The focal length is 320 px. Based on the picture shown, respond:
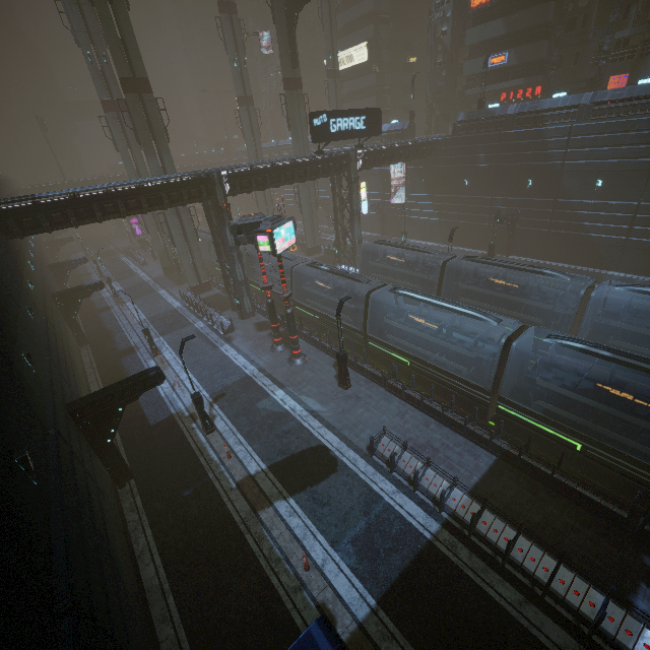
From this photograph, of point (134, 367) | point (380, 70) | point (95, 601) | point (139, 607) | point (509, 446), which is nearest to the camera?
point (95, 601)

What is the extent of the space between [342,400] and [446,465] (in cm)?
638

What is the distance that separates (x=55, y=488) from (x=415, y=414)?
14615 mm

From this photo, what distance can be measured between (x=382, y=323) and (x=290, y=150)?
4923 cm

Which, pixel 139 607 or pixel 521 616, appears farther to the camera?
pixel 139 607

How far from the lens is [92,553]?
326 inches

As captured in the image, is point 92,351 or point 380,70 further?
point 380,70

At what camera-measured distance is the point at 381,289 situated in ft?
65.8

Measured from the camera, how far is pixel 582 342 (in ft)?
41.2

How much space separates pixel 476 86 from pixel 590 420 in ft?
145

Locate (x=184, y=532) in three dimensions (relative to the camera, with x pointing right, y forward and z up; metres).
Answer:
(-5.64, 13.03, -8.33)

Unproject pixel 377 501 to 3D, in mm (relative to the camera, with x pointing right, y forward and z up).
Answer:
(2137, 13281, -7201)

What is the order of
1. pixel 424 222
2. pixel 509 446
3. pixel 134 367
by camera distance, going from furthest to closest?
pixel 424 222
pixel 134 367
pixel 509 446

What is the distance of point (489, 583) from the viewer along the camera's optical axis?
10508 millimetres

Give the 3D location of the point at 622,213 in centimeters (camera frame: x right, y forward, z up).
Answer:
(2495, 2730, 934)

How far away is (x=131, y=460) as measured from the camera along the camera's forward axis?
16.5m

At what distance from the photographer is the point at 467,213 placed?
3738 centimetres

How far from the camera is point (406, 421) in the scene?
16.7 metres

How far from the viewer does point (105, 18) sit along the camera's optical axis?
24297 mm

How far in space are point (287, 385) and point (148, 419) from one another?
8291mm

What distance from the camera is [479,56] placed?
3897 cm

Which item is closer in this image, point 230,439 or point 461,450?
point 461,450

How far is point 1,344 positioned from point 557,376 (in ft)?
65.3
